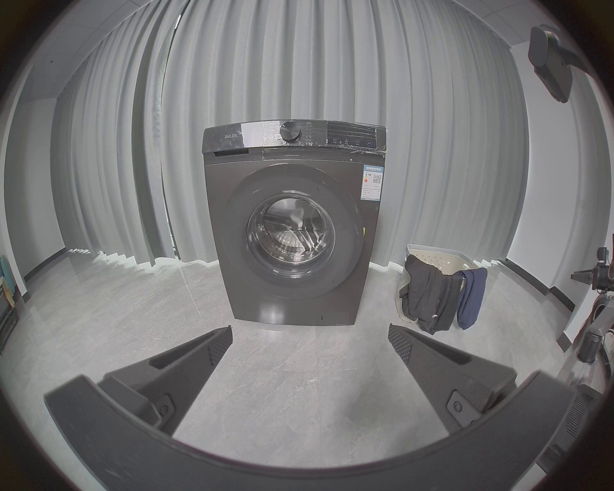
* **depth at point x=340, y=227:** 51.5 cm
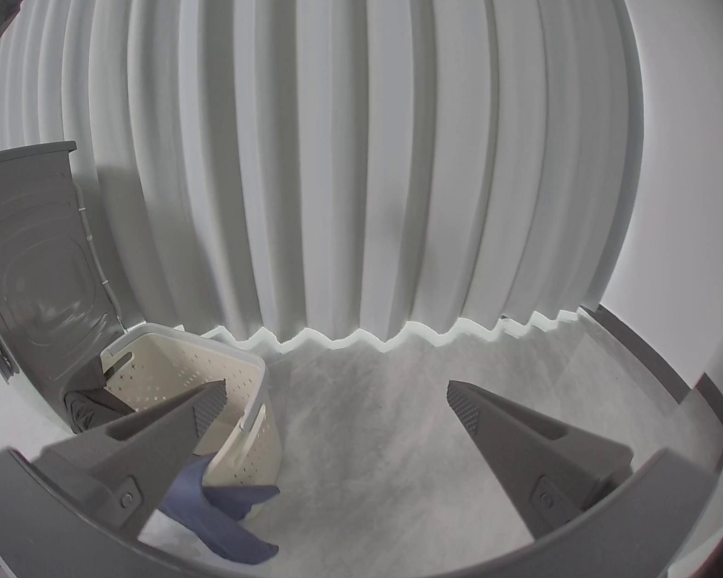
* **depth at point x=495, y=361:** 86.9 cm
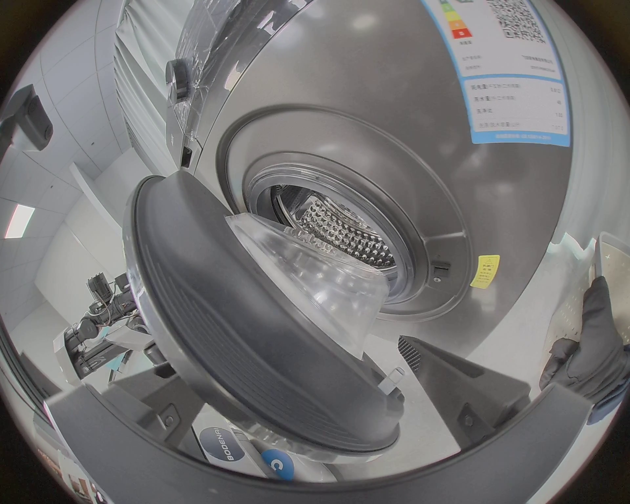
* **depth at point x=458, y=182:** 8.5 cm
